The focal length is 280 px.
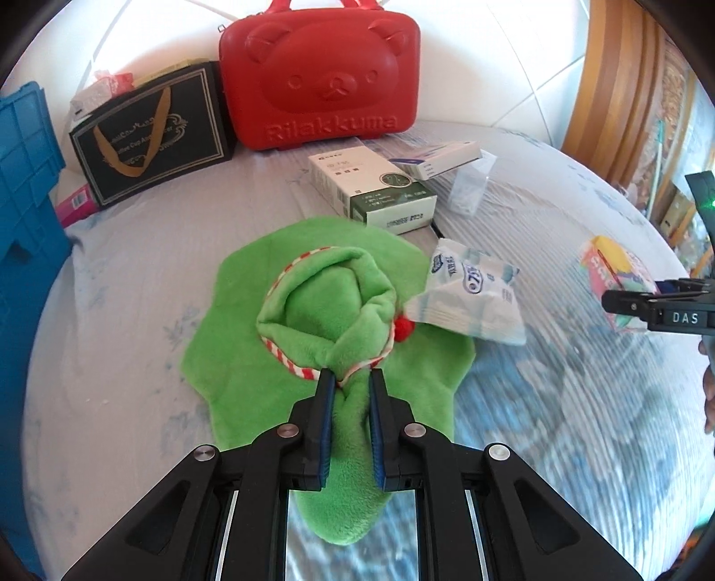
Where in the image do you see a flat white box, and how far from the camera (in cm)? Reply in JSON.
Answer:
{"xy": [440, 159], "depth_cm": 21.7}

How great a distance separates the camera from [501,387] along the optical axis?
16.0cm

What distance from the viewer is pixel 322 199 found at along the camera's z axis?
0.285m

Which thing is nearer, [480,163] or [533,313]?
[533,313]

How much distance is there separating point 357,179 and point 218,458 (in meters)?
0.246

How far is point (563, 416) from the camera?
14.2 cm

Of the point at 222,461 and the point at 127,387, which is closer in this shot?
the point at 222,461

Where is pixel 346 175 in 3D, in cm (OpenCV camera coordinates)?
(-0.5, -12.7, 25.0)

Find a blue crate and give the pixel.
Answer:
(25, 188)

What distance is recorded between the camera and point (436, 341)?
15.0 cm

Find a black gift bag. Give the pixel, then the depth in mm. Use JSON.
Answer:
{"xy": [152, 139], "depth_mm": 278}

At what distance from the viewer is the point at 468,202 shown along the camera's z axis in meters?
0.261

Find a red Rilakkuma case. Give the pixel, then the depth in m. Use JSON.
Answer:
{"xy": [320, 76], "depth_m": 0.270}

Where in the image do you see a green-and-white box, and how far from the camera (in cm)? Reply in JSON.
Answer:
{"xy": [373, 190], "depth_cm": 23.1}

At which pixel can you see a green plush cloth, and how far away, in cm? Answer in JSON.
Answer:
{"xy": [322, 313], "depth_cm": 14.2}

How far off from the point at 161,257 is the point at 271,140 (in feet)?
0.764

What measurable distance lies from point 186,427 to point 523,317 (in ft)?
0.861

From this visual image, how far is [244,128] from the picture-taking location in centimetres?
31.3

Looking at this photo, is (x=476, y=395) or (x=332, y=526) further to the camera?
(x=476, y=395)

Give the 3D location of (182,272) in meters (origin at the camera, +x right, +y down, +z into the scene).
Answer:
(-0.160, -0.030, 0.223)

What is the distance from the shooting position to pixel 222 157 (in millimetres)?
365

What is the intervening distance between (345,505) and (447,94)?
0.703 metres

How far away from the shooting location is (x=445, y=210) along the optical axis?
275 millimetres
